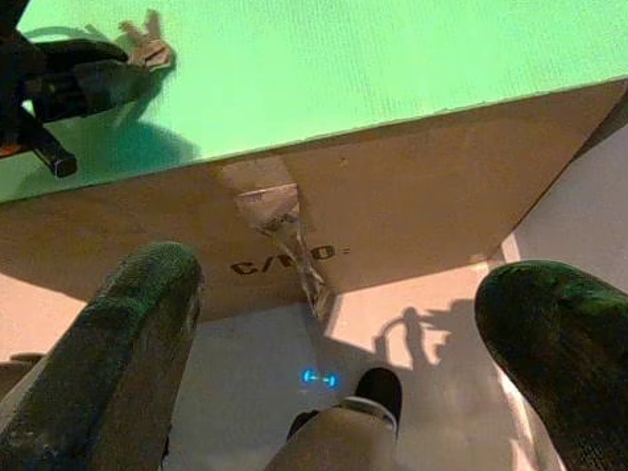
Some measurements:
Could you check which is nearer to the camera, pixel (446, 158) or pixel (347, 242)? -> pixel (446, 158)
More than 14 cm between the camera and pixel (443, 48)? Yes or no? -> Yes
Estimate how far from the lens pixel (140, 301) is. (Unit: cm) -> 7.4
I need to know which is nearer the camera, pixel (550, 246) or pixel (321, 429). -> pixel (321, 429)
Work out how far pixel (381, 40) is from the camera's viewpoint. (Unit: cm) -> 31.5
dist pixel (140, 301) to pixel (550, 246)? (Unit: cm) -> 53.9
